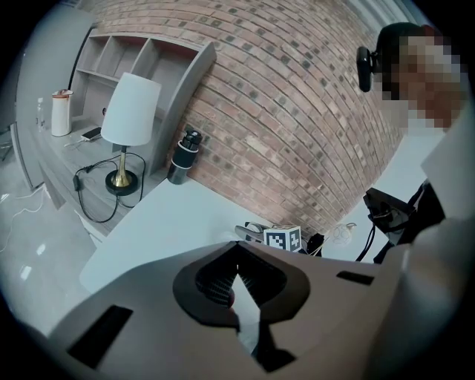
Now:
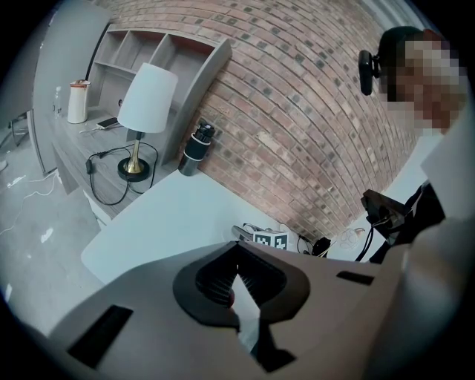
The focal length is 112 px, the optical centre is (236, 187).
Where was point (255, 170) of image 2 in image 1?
[245, 174]
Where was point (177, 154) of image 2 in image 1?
[165, 161]
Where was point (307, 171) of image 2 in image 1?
[296, 172]
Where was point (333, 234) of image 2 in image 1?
[326, 230]
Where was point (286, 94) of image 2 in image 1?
[273, 97]
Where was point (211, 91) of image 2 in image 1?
[197, 96]
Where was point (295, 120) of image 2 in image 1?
[282, 122]
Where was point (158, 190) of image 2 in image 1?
[148, 201]
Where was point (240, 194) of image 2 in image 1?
[231, 198]
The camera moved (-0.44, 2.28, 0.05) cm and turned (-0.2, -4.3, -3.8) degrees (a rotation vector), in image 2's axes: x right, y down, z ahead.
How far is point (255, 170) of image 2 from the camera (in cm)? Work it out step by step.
Same point in image 1: (245, 174)
Lens distortion: small
Corrected for the turn = (245, 174) rotated by (0.2, 4.3, 3.8) degrees = (254, 174)
Disparity in y = 174 - 170 = 4 px, too small to triangulate
Depth ≈ 58.2 cm
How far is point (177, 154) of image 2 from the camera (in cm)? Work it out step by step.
Same point in image 1: (165, 161)
Lens distortion: too large to triangulate
Depth ≈ 58.0 cm
